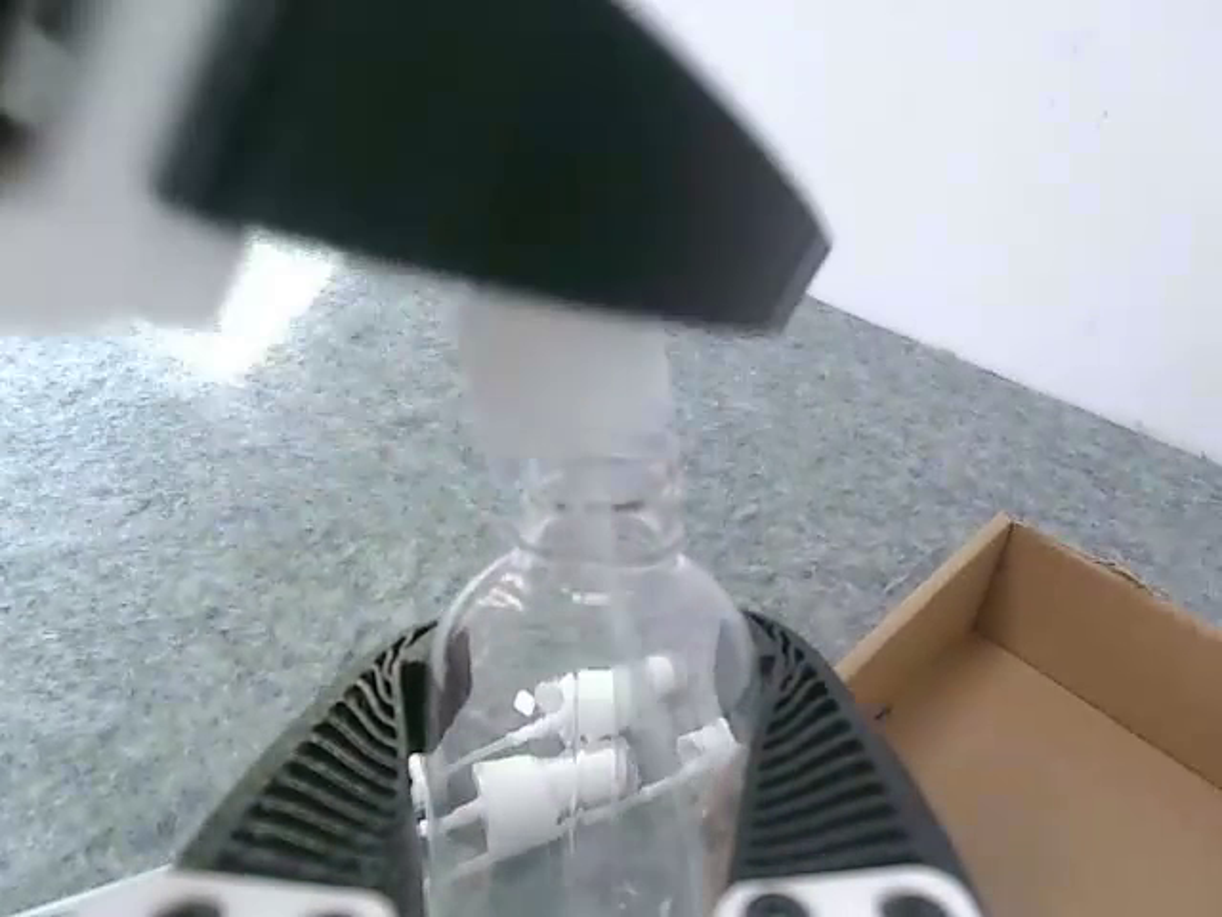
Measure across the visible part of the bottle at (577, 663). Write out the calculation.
True span ≈ 4.3 cm
Edges: (432, 663), (755, 663)
Apparent span = 755 − 432 = 323 px
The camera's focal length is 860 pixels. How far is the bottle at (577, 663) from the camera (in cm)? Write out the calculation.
Distance = focal length × true span / apparent span = 860 × 4.3 / 323 = 11.4 cm
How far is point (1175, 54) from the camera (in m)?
0.39
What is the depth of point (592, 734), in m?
0.11
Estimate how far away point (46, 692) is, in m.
0.27
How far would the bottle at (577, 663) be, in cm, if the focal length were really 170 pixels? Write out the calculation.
Distance = focal length × true span / apparent span = 170 × 4.3 / 323 = 2.3 cm
